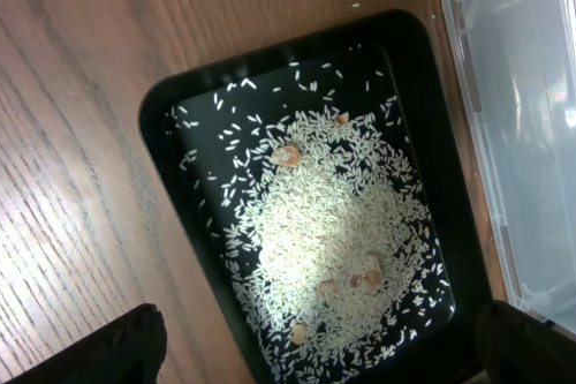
(1) Could you tell me how far to the left or right the black tray seen at 432,363 is from the fingers?
Solution: right: 9.8cm
(2) What is the forward (approach-axis) distance from the jaw tips to the black tray seen at 432,363?
Solution: approx. 15.3cm
